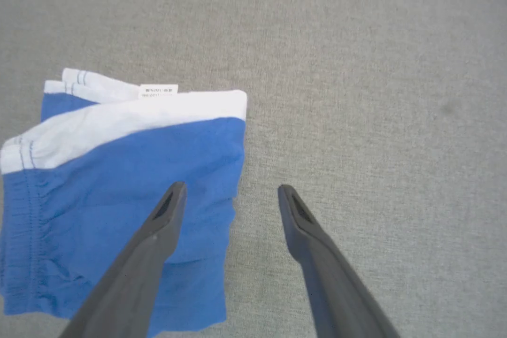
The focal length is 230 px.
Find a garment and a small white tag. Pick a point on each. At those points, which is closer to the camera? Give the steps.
Garment: pixel (92, 165), depth ~ 14.4 cm
Small white tag: pixel (165, 88), depth ~ 18.2 cm
Depths: 14.4 < 18.2
Closer: garment
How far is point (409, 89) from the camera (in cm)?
18.2
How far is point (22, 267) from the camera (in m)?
0.133
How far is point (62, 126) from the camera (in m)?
0.147
